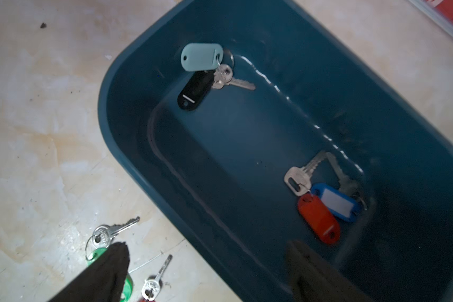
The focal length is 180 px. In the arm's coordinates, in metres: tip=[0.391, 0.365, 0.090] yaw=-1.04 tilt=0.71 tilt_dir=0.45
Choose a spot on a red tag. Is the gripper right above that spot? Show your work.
Red tag: pixel (319, 217)
Going straight down, the gripper lands at: (205, 253)
Error right in the picture ≈ 0.111 m
Error up in the picture ≈ 0.013 m
Picture right, in the arm's axes = (cos(yaw), sin(yaw)) = (cos(-1.04), sin(-1.04)) = (0.506, -0.862)
Picture up, in the arm's axes = (-sin(yaw), cos(yaw)) = (0.862, 0.506)
Move = error right × picture right + error up × picture up = 0.111 × (0.506, -0.862) + 0.013 × (0.862, 0.506) = (0.067, -0.089) m
New position = tip + move = (0.391, 0.365) + (0.067, -0.089) = (0.458, 0.276) m
Distance to move = √(0.067² + (-0.089)²) = 0.111 m
Lined up (within 0.02 m)? 0.111 ≥ 0.02, so no
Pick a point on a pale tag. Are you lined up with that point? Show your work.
Pale tag: pixel (202, 56)
Going straight down, the gripper lands at: (205, 253)
Error right in the picture ≈ -0.003 m
Error up in the picture ≈ 0.148 m
Picture right, in the arm's axes = (cos(yaw), sin(yaw)) = (cos(-1.04), sin(-1.04)) = (0.506, -0.862)
Picture up, in the arm's axes = (-sin(yaw), cos(yaw)) = (0.862, 0.506)
Move = error right × picture right + error up × picture up = -0.003 × (0.506, -0.862) + 0.148 × (0.862, 0.506) = (0.126, 0.077) m
New position = tip + move = (0.391, 0.365) + (0.126, 0.077) = (0.517, 0.442) m
Distance to move = √(0.126² + 0.077²) = 0.148 m
Lined up (within 0.02 m)? 0.148 ≥ 0.02, so no
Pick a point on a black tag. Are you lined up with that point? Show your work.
Black tag: pixel (195, 91)
Going straight down, the gripper lands at: (205, 253)
Error right in the picture ≈ -0.009 m
Error up in the picture ≈ 0.125 m
Picture right, in the arm's axes = (cos(yaw), sin(yaw)) = (cos(-1.04), sin(-1.04)) = (0.506, -0.862)
Picture up, in the arm's axes = (-sin(yaw), cos(yaw)) = (0.862, 0.506)
Move = error right × picture right + error up × picture up = -0.009 × (0.506, -0.862) + 0.125 × (0.862, 0.506) = (0.103, 0.071) m
New position = tip + move = (0.391, 0.365) + (0.103, 0.071) = (0.494, 0.436) m
Distance to move = √(0.103² + 0.071²) = 0.125 m
Lined up (within 0.02 m)? 0.125 ≥ 0.02, so no
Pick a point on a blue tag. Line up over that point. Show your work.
Blue tag: pixel (337, 201)
Going straight down, the gripper lands at: (205, 253)
Error right in the picture ≈ 0.132 m
Error up in the picture ≈ 0.027 m
Picture right, in the arm's axes = (cos(yaw), sin(yaw)) = (cos(-1.04), sin(-1.04)) = (0.506, -0.862)
Picture up, in the arm's axes = (-sin(yaw), cos(yaw)) = (0.862, 0.506)
Move = error right × picture right + error up × picture up = 0.132 × (0.506, -0.862) + 0.027 × (0.862, 0.506) = (0.090, -0.100) m
New position = tip + move = (0.391, 0.365) + (0.090, -0.100) = (0.481, 0.265) m
Distance to move = √(0.090² + (-0.100)²) = 0.135 m
Already lined up (within 0.02 m)? 0.135 ≥ 0.02, so no
